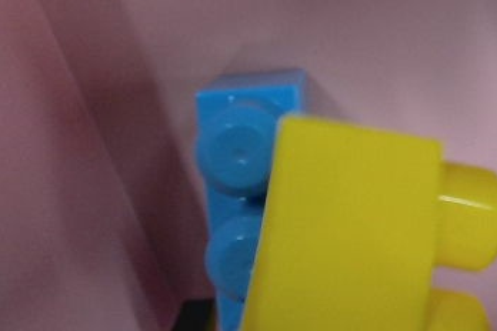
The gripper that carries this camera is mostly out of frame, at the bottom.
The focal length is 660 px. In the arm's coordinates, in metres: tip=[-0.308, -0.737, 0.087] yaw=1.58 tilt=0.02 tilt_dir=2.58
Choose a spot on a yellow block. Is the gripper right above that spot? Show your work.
Yellow block: at (347, 326)
Where the gripper would land: (372, 319)
Error right in the picture ≈ -0.006 m
Error up in the picture ≈ 0.007 m
Picture right, in the arm's axes = (cos(yaw), sin(yaw)) = (cos(1.58), sin(1.58)) = (-0.009, 1.000)
Picture up, in the arm's axes = (-sin(yaw), cos(yaw)) = (-1.000, -0.009)
Move = error right * picture right + error up * picture up = -0.006 * (-0.009, 1.000) + 0.007 * (-1.000, -0.009) = (-0.007, -0.006) m
Goal = tip + move = (-0.308, -0.737) + (-0.007, -0.006) = (-0.315, -0.743) m
Length of the move = sqrt((-0.007)^2 + (-0.006)^2) = 0.009 m
Lined up (within 0.02 m)? 0.009 < 0.02, so yes
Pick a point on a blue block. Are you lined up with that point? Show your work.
Blue block: at (242, 107)
Where the gripper would land: (372, 319)
Error right in the picture ≈ -0.033 m
Error up in the picture ≈ 0.048 m
Picture right, in the arm's axes = (cos(yaw), sin(yaw)) = (cos(1.58), sin(1.58)) = (-0.009, 1.000)
Picture up, in the arm's axes = (-sin(yaw), cos(yaw)) = (-1.000, -0.009)
Move = error right * picture right + error up * picture up = -0.033 * (-0.009, 1.000) + 0.048 * (-1.000, -0.009) = (-0.048, -0.033) m
Goal = tip + move = (-0.308, -0.737) + (-0.048, -0.033) = (-0.356, -0.770) m
Length of the move = sqrt((-0.048)^2 + (-0.033)^2) = 0.058 m
Lined up (within 0.02 m)? 0.058 >= 0.02, so no
